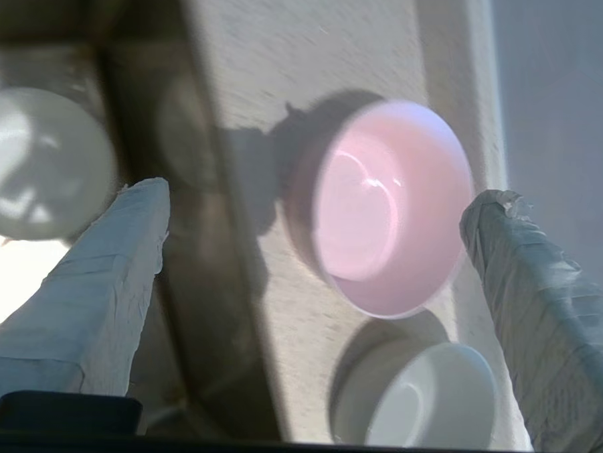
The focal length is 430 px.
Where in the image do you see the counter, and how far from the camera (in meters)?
(283, 70), 0.264 meters

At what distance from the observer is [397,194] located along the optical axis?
31.4 centimetres

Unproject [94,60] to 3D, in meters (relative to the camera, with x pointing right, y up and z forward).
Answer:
(-0.185, 0.148, 0.372)

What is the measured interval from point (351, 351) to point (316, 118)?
0.158 meters

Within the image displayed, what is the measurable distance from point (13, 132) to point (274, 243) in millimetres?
259

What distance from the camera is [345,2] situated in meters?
0.286

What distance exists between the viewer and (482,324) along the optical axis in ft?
1.176

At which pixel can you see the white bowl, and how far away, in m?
[423,398], 0.338 m

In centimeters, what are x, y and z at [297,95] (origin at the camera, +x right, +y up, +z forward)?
(-0.3, 8.2, 26.8)

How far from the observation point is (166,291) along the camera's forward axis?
1.361 ft

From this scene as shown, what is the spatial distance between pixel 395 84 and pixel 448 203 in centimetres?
9.1

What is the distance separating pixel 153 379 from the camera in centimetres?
43.7

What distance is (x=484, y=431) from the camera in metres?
0.327

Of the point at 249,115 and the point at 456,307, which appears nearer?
the point at 249,115

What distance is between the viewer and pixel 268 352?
266 millimetres

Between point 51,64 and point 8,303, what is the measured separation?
21.1 centimetres

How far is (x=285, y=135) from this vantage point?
26.4cm

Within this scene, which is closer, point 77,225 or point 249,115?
point 249,115

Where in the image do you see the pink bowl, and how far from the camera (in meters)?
(383, 210), 0.310 meters
